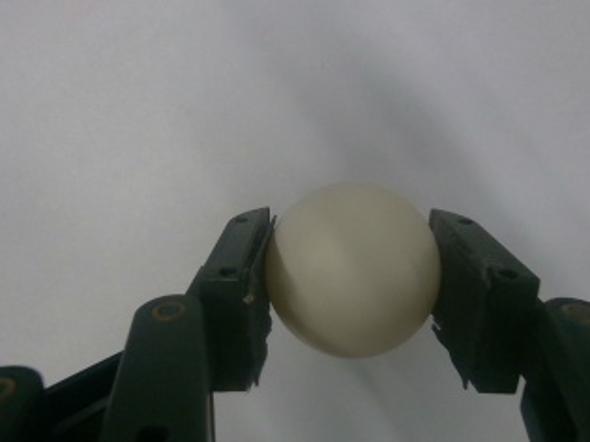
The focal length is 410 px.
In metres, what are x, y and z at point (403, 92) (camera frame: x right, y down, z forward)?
(0.049, -0.058, 0.181)

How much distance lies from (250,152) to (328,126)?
0.119 feet

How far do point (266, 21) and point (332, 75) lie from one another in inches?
1.49

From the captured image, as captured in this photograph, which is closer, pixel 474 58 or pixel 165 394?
pixel 165 394

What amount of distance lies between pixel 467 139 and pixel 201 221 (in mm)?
123

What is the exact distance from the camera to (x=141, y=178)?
173 mm

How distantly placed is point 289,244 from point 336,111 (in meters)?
0.118

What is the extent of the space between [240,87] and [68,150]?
77 mm

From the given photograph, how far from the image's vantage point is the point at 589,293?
177 millimetres

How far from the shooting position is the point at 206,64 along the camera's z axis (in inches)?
7.00

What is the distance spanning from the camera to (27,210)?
0.169m

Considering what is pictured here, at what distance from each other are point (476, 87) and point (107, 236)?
17.4 cm

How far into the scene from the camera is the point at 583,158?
18.2 cm

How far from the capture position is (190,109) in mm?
176

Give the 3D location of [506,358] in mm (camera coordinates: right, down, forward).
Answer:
(36, 23, 67)

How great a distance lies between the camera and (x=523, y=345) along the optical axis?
0.068m

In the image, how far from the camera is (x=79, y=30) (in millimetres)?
177

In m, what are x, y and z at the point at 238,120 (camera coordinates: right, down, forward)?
(-0.024, -0.043, 0.176)

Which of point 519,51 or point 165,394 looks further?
point 519,51

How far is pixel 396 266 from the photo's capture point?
70mm
